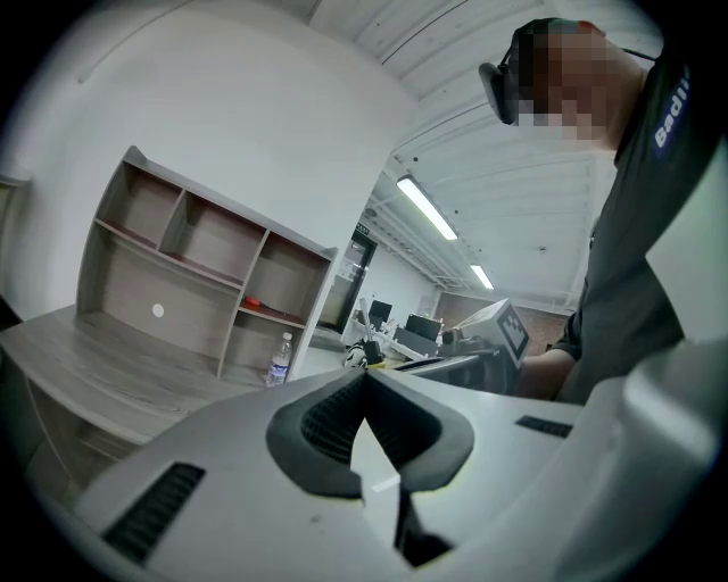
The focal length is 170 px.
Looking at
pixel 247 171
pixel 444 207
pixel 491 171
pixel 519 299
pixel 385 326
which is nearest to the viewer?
pixel 247 171

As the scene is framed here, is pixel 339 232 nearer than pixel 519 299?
Yes

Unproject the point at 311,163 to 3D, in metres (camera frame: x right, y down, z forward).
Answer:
(-0.232, -0.551, 0.636)

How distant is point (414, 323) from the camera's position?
8.831 feet

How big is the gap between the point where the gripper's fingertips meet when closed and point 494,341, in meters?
0.14

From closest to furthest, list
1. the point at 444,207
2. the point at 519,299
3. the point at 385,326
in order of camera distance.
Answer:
the point at 444,207
the point at 385,326
the point at 519,299

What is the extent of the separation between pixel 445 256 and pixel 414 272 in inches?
49.20

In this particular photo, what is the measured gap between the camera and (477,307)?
4.58m

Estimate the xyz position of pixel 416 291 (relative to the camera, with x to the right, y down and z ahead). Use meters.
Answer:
(1.584, 0.084, 5.031)

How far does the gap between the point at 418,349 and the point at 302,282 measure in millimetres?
2208

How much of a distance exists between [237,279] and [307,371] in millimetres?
2090

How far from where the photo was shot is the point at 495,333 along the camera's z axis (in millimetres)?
156

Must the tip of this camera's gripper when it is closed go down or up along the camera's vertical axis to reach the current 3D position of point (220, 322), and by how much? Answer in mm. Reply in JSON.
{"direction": "down", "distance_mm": 73}

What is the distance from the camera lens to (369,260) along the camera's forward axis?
13.372ft

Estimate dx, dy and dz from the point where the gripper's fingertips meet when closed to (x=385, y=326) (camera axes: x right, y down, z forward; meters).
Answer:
(0.390, 0.674, 3.104)

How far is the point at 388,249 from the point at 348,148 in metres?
3.69

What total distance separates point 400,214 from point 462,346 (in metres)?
3.08

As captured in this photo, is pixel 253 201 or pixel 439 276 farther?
pixel 439 276

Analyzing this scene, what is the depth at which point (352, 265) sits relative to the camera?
12.994 feet

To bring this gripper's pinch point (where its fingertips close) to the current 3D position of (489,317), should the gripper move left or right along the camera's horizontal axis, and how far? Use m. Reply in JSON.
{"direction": "right", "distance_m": 0.130}

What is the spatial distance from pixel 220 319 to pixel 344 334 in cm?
344.3

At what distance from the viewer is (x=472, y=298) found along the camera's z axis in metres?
4.75

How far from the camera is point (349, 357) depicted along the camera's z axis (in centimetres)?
286.7

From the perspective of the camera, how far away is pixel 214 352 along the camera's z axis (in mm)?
523

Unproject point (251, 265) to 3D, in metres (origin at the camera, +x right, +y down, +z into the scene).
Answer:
(-0.344, -0.072, 0.471)

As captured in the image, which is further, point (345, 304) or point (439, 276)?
point (439, 276)

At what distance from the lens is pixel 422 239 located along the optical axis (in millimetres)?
3389
